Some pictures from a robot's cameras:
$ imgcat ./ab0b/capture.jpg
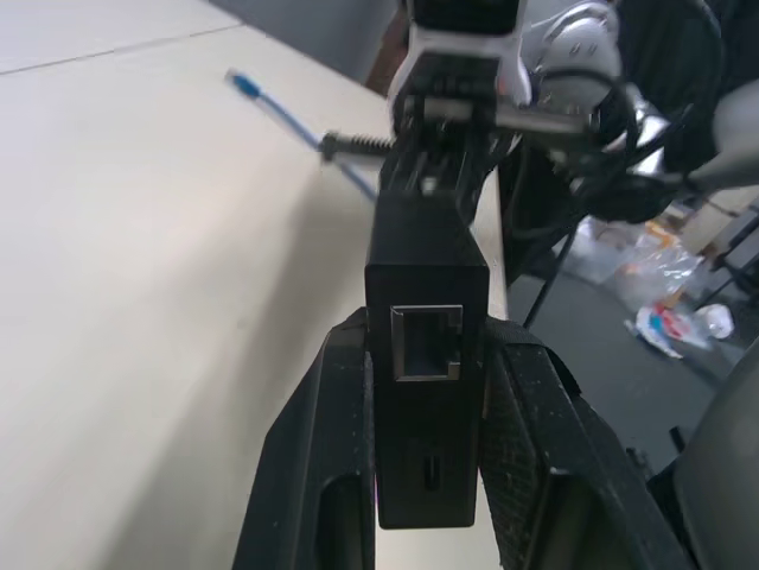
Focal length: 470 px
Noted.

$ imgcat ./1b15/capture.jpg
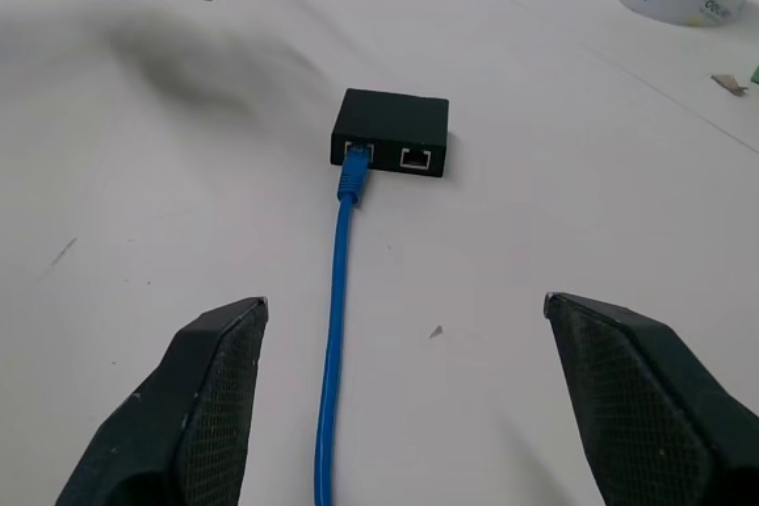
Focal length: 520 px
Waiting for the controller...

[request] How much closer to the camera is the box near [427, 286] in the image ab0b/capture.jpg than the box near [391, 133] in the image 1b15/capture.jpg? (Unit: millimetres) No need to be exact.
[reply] 167 millimetres
